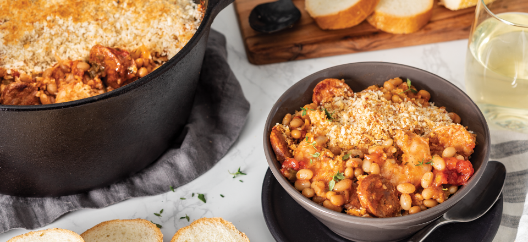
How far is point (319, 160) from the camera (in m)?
0.699
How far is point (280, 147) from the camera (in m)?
0.713
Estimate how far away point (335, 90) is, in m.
0.748
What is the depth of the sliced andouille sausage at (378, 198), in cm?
67.7
